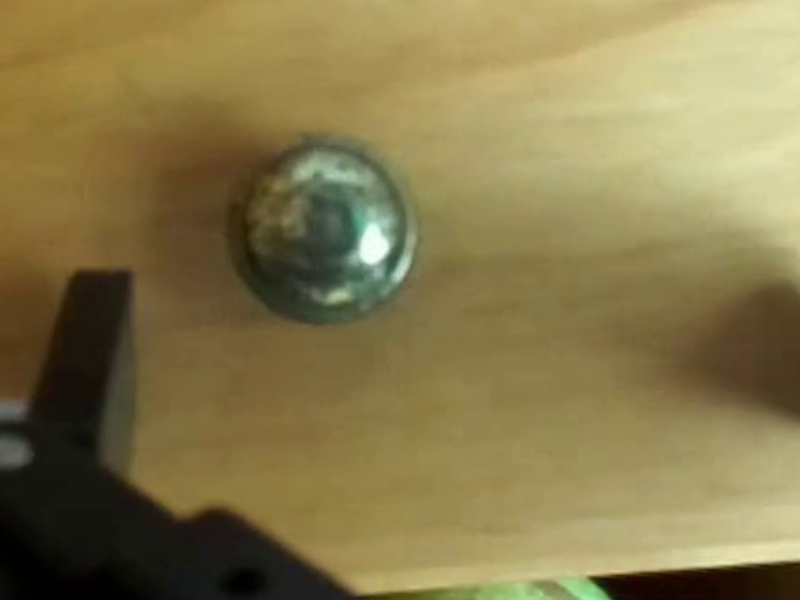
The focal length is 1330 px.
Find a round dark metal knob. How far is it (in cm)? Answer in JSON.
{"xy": [322, 230], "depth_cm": 15.9}
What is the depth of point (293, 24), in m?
0.175
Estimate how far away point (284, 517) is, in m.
0.166
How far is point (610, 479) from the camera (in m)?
0.166
